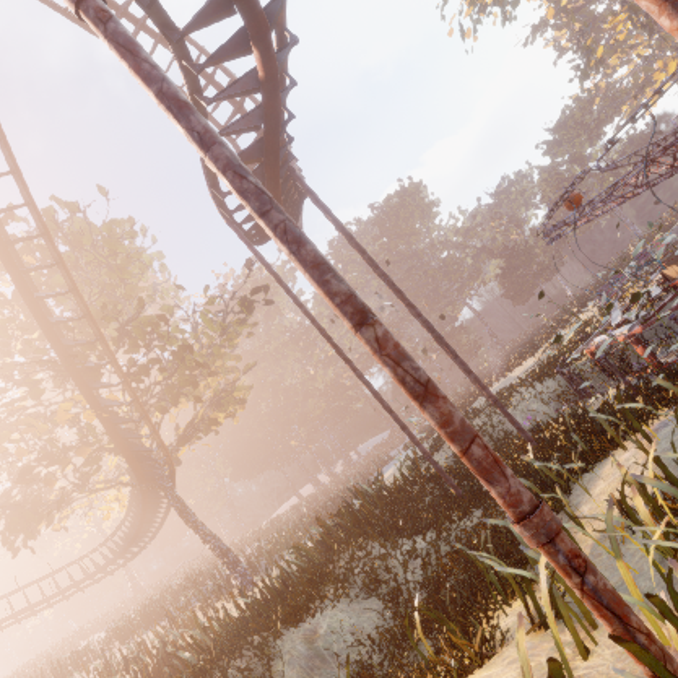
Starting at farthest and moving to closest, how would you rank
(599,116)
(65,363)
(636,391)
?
(599,116) > (65,363) > (636,391)

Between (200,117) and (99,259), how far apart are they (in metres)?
22.3

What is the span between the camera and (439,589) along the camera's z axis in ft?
28.0

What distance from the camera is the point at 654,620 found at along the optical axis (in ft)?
11.9

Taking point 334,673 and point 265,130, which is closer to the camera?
point 334,673

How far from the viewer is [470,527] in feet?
35.4

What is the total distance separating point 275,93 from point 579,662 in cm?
965

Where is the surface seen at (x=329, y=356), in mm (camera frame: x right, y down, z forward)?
(-1311, 2978, 75941)

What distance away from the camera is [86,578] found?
110 feet

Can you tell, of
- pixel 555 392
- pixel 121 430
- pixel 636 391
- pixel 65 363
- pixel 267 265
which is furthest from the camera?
pixel 121 430

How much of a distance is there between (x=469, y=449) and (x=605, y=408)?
29.4ft

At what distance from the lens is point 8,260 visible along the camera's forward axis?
1629 centimetres

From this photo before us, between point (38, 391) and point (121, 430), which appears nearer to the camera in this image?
point (38, 391)

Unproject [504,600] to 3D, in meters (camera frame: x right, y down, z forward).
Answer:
(2.24, 3.55, 6.69)

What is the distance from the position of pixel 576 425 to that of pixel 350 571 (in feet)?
18.5

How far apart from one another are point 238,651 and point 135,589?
49315 mm

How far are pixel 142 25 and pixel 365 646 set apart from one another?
25.3m

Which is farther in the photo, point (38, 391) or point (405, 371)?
point (38, 391)

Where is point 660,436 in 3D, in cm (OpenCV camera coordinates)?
(469, 145, 736)

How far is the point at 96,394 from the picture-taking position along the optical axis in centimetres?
1982

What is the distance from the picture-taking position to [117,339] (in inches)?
754

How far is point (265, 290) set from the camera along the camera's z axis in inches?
983

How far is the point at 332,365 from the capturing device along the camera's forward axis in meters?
70.4
